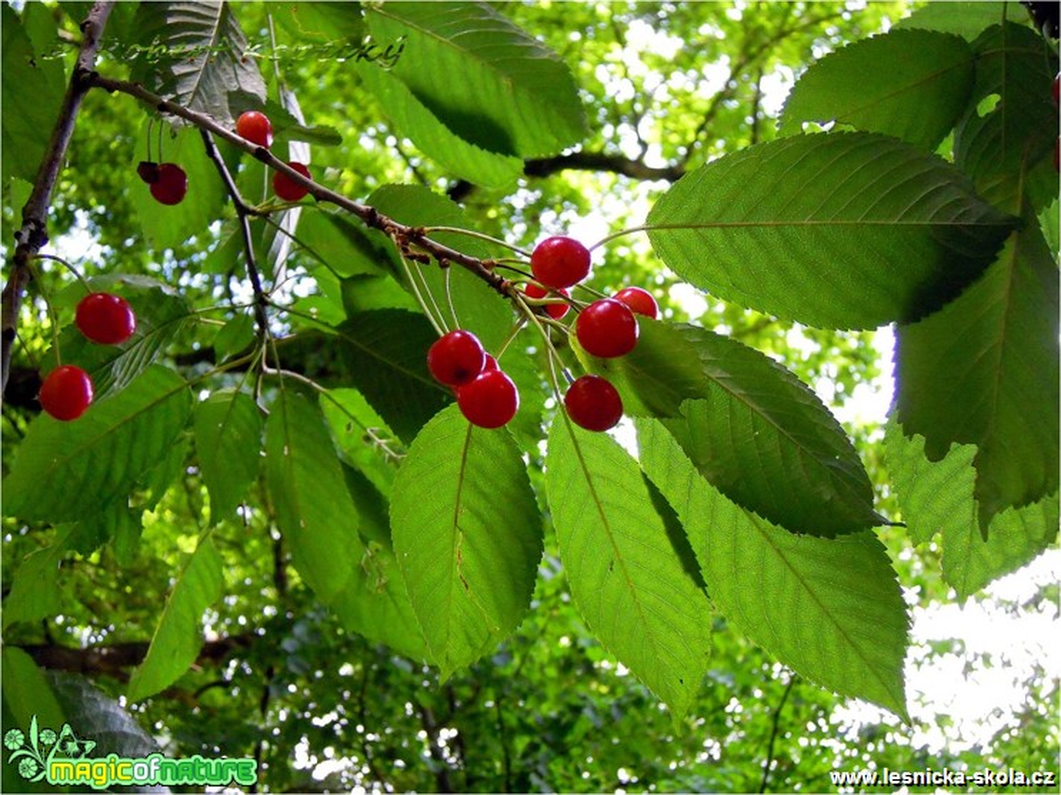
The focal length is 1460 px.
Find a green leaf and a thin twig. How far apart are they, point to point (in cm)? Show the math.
Green leaf: pixel (828, 230), depth ≈ 30.8 cm
Thin twig: pixel (317, 189), depth ≈ 31.7 cm
Offset in the image plane ≈ 10.9 cm
Depth offset = 31.7 - 30.8 = 0.9 cm
Straight-line distance = √(offset in the image plane² + depth offset²) = √(10.9² + 0.9²) = 10.9 cm
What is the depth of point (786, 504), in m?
0.302
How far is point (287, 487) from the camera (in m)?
0.450
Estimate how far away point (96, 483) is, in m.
0.433
